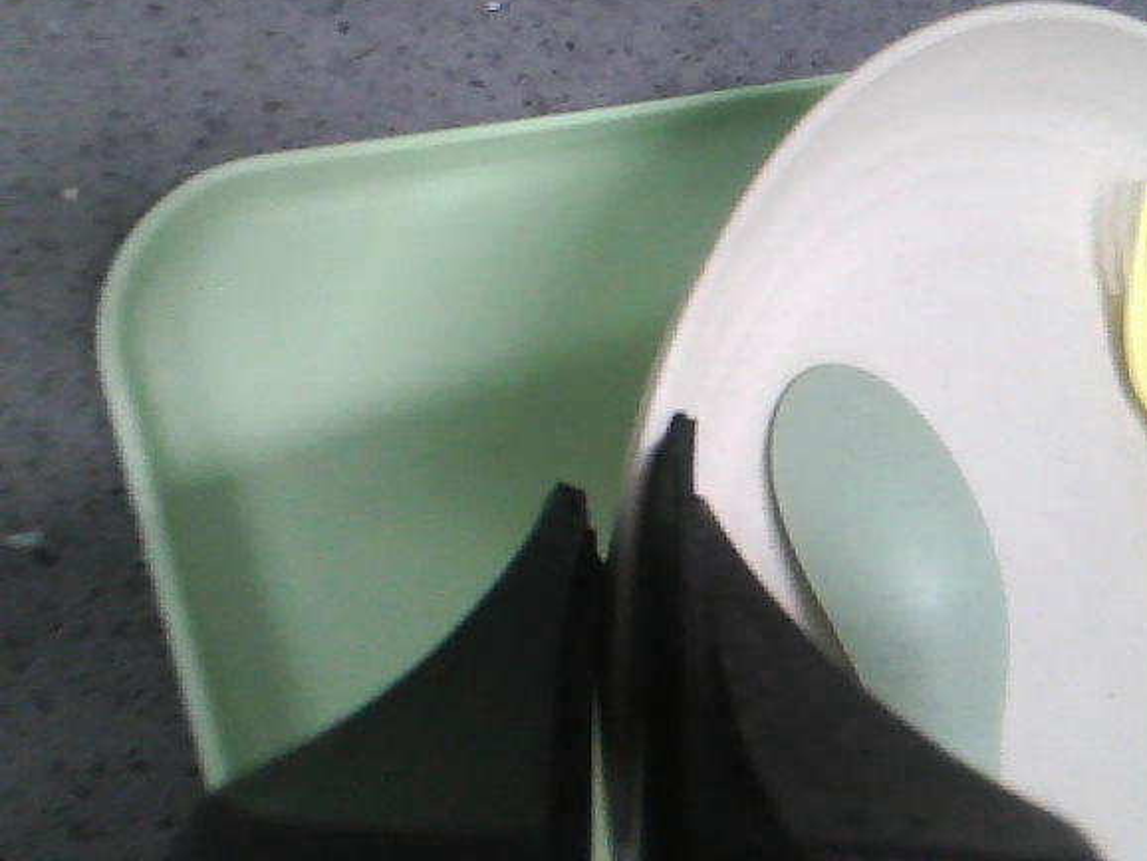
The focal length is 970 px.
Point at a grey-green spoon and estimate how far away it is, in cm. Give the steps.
Position in the image: (876, 502)
Endpoints: (810, 370), (999, 765)
Size in pixels = sqrt((999 - 810)^2 + (765 - 370)^2) = 438 px
True size ≈ 8.8 cm
Depth = focal length * true size / size in pixels = 970 * 8.8 / 438 = 19.5 cm
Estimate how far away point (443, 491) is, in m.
0.198
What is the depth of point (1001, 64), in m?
0.186
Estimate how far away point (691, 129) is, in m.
0.251
